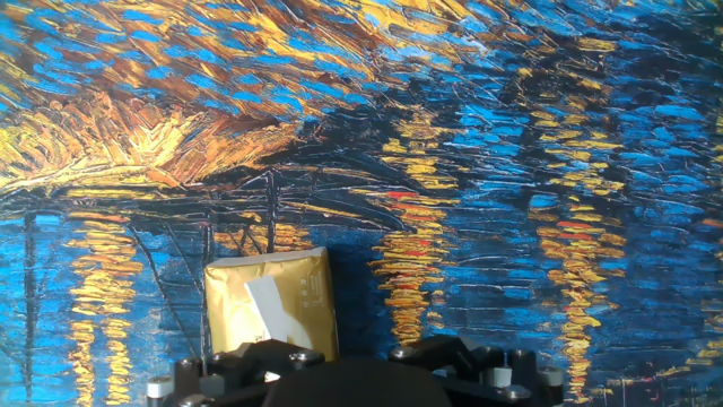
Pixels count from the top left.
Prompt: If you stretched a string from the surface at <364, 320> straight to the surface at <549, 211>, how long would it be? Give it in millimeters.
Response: 179 millimeters.

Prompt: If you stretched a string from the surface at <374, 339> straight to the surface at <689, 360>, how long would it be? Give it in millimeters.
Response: 265 millimeters.

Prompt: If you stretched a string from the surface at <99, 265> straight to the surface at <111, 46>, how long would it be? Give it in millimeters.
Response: 179 millimeters.

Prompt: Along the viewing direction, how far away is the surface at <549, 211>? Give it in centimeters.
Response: 42.7 centimeters.

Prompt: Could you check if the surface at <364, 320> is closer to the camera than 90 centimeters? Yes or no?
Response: Yes.

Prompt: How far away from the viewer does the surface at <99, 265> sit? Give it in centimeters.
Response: 42.0 centimeters.

